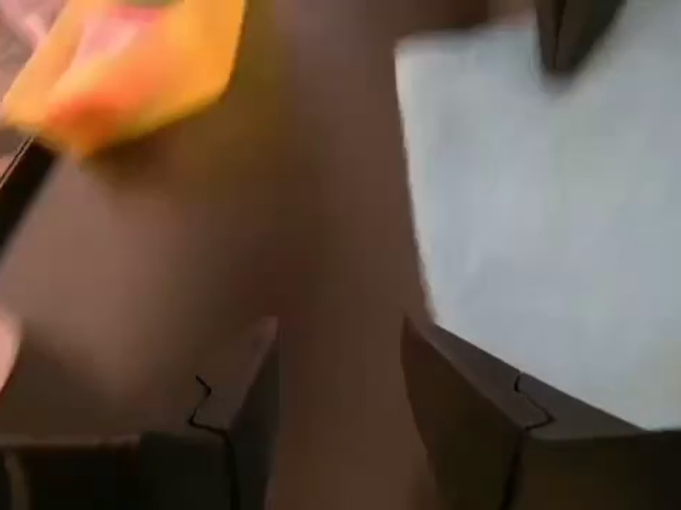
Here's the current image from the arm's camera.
The camera's distance to the point at (61, 102) comes out to 34.5 cm.
Of the point at (112, 40) and the point at (179, 380), the one nearer the lens is the point at (179, 380).
The estimated distance from the point at (616, 184) to the point at (61, 102) is 37.6 cm.
In camera coordinates, the point at (407, 325) has a depth of 10.6 cm.
